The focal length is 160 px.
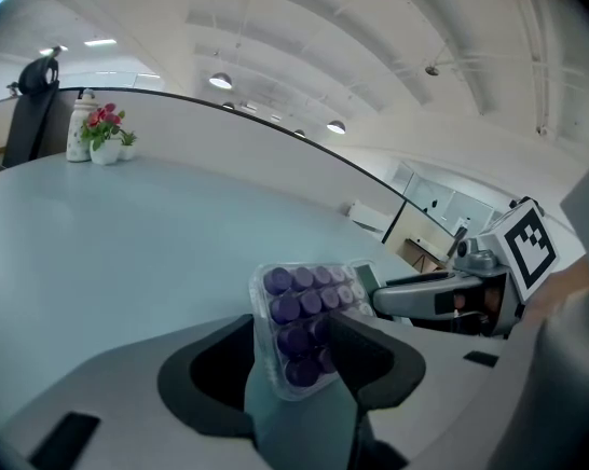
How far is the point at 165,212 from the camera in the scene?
0.23 meters

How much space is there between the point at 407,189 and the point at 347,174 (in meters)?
4.95

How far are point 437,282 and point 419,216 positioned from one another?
1.36 metres

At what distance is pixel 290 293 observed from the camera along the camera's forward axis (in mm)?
104

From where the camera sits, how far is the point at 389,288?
0.13 m

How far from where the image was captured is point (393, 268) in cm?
41.2

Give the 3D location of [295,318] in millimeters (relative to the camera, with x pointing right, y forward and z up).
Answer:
(0, 96, -53)

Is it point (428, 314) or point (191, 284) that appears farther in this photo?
point (191, 284)

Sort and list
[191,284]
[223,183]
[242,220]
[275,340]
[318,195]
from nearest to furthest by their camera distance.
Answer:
1. [275,340]
2. [191,284]
3. [242,220]
4. [223,183]
5. [318,195]

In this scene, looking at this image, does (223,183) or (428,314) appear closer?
(428,314)

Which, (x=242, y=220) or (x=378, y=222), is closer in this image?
(x=242, y=220)

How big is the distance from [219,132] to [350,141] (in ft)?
17.70

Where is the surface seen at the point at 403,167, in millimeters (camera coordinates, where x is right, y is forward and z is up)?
(3236, 4105, 1987)

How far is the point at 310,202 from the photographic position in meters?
0.74

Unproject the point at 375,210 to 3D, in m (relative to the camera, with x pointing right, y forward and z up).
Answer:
(0.492, 0.922, 0.146)

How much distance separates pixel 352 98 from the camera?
3.58m

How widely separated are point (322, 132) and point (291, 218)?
20.935 ft

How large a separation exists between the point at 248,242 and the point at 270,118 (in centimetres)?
622.5

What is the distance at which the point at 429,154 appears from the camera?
2722 millimetres

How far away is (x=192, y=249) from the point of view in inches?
7.47

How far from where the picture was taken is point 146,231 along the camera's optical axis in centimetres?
17.2

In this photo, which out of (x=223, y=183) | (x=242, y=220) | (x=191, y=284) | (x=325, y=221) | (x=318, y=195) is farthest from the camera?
(x=318, y=195)

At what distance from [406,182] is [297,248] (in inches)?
219.38
